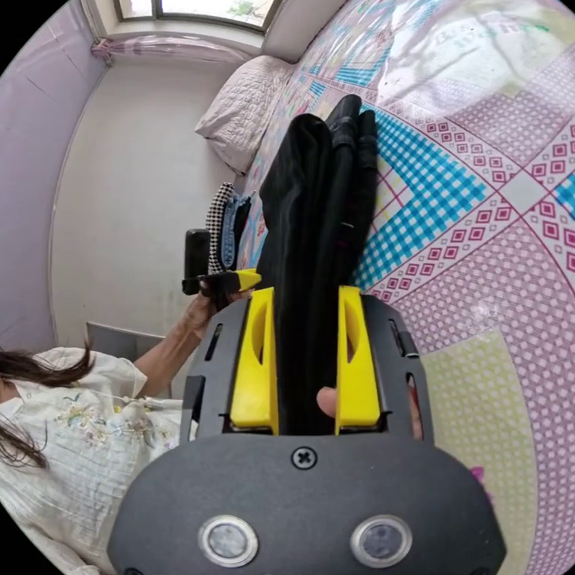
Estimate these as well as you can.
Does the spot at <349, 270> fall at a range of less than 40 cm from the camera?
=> Yes.
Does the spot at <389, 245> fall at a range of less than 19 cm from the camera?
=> Yes.
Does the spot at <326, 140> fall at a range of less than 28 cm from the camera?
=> Yes.
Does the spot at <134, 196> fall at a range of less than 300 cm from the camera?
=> Yes.
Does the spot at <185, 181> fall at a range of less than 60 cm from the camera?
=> No.
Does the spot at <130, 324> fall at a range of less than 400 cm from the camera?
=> Yes.
